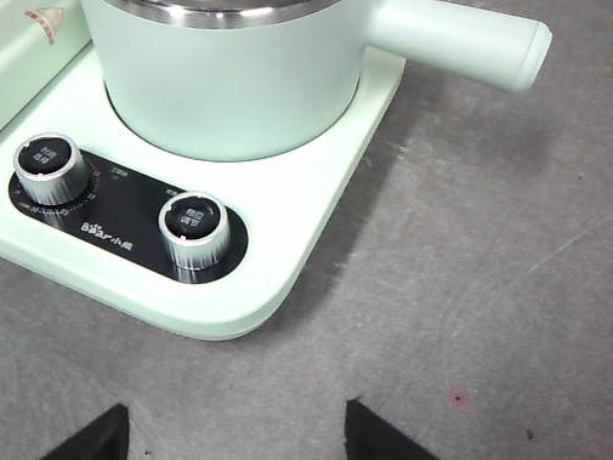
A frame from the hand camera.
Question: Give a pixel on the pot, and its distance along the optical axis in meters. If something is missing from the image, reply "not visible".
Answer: <226, 79>, 0.26 m

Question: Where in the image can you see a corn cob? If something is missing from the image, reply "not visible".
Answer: not visible

